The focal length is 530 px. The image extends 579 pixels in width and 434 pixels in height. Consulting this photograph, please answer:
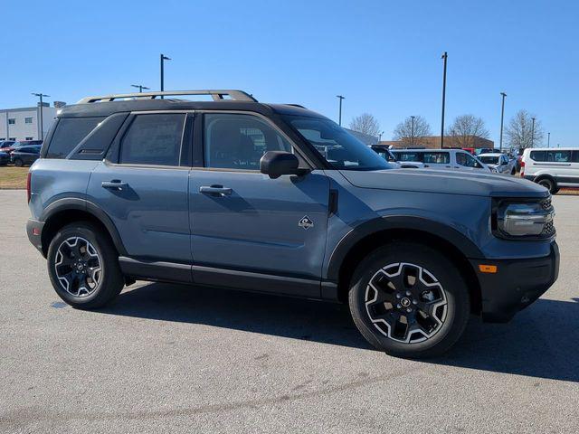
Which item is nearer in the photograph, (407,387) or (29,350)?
(407,387)

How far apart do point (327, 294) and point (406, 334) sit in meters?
0.65

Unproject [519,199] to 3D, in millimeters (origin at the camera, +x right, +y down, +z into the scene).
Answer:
(1594, -122, 3652)

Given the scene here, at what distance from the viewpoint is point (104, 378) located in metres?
3.51

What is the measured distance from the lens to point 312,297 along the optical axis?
4.09 metres

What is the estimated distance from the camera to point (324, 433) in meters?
2.83

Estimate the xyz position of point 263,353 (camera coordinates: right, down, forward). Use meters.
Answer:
(-0.19, 1.03, 3.98)

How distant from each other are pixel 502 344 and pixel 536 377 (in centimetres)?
61

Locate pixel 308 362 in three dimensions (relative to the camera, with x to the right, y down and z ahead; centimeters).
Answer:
(13, 105, 381)

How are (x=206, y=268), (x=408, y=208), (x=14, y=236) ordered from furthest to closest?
(x=14, y=236) > (x=206, y=268) > (x=408, y=208)

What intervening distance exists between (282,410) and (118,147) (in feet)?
9.64

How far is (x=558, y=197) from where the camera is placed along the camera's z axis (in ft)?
65.3

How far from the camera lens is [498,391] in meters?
3.34

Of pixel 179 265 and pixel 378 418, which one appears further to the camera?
pixel 179 265

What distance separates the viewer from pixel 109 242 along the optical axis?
192 inches

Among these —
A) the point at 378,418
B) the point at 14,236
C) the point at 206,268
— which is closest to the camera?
the point at 378,418

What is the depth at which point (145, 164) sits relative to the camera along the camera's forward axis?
4.71 m

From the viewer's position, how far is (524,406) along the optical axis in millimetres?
3146

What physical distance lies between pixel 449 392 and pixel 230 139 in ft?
8.49

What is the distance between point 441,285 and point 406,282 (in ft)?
0.82

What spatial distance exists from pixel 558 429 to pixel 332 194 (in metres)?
2.06

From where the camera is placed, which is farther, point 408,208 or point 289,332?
point 289,332

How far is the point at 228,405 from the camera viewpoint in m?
3.14
